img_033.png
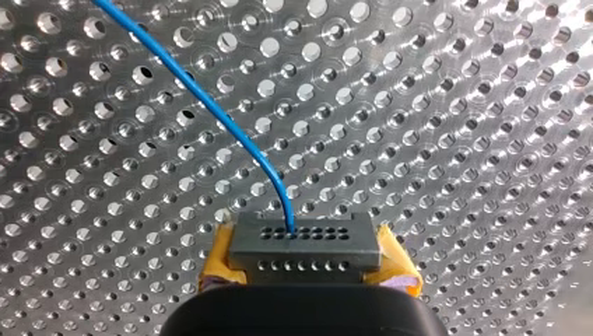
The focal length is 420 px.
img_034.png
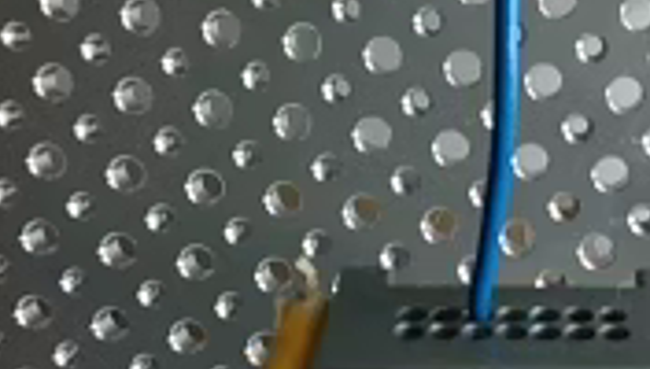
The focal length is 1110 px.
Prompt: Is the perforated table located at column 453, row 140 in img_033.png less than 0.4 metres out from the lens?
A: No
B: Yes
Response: B

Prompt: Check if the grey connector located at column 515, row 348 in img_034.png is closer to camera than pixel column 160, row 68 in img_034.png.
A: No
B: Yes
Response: B

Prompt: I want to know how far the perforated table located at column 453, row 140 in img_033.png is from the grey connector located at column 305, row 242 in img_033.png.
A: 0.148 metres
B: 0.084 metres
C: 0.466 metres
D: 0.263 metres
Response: A

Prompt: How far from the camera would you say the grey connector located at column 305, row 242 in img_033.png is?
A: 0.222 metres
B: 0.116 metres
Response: B

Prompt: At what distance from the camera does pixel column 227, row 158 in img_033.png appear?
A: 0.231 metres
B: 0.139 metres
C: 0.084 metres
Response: A

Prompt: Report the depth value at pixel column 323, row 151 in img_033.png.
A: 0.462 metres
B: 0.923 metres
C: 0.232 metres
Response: C

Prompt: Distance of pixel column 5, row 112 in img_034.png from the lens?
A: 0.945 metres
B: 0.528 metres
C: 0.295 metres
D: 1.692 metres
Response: C

